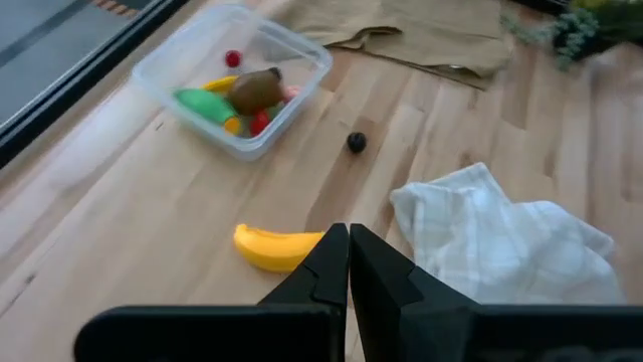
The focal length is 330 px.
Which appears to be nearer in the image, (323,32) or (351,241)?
(351,241)

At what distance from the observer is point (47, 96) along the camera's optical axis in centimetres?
37.7

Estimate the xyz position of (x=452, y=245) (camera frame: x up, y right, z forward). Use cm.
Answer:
(-5.7, 11.9, 30.0)

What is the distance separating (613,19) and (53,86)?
2.459ft

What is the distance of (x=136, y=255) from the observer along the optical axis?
1.055 feet

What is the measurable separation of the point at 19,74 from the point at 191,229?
1719mm

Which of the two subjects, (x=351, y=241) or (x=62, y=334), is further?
(x=62, y=334)

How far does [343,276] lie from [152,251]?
315 mm

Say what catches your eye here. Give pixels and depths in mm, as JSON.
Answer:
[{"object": "yellow banana", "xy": [271, 246], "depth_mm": 311}]

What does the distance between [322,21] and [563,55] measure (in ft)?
1.273

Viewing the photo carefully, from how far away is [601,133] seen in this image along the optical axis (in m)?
0.466

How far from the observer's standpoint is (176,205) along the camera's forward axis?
0.350 meters

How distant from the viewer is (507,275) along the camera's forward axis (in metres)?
0.281

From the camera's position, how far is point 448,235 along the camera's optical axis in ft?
1.099

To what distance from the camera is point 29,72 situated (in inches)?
56.94

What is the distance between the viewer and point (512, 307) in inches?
1.40

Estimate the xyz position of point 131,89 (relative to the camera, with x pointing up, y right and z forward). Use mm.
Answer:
(120, -245, 412)

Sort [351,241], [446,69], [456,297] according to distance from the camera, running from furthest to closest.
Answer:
[446,69]
[351,241]
[456,297]
